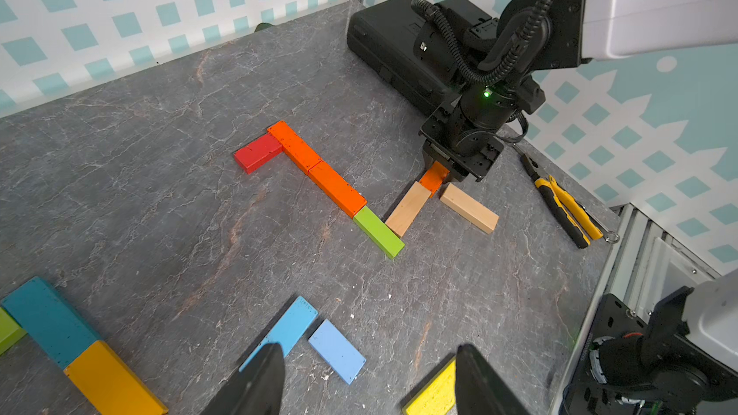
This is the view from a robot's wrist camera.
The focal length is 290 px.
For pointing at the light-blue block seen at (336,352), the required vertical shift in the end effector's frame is down.
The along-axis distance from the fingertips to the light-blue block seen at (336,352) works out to 143mm.
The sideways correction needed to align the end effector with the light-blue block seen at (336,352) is 32mm left.
